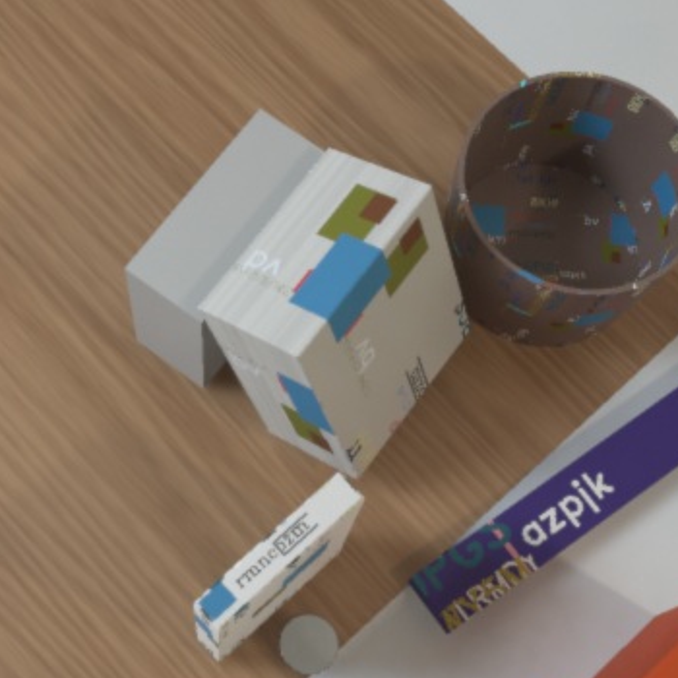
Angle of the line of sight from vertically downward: 22 degrees
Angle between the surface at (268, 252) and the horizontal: 24 degrees
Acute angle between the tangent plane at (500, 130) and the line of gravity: 3 degrees
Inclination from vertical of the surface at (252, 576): 90 degrees
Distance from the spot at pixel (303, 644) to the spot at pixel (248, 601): 8.0 cm
